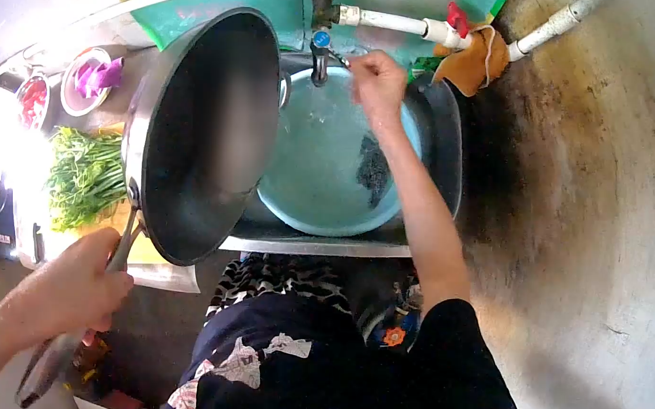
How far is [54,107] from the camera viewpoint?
16.67 inches

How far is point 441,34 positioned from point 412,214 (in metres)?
0.247

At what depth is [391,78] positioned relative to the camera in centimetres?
34.1

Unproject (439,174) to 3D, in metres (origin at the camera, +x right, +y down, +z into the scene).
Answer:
(0.247, -0.063, 0.608)

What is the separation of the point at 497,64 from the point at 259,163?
0.441m

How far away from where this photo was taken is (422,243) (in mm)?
368

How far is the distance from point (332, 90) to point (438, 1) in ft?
0.985

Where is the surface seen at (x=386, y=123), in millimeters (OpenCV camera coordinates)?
(77, -102, 357)

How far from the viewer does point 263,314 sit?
43.9 cm

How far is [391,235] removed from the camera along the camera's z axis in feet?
2.050

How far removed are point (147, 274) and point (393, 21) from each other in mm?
611

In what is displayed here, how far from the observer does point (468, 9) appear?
349mm

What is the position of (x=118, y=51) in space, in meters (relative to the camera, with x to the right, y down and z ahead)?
(-0.459, -0.346, 0.463)

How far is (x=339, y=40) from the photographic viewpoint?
1.598 feet

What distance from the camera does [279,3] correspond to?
40.8 centimetres

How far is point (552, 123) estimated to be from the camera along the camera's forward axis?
1.058 feet

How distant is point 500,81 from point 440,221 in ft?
0.981
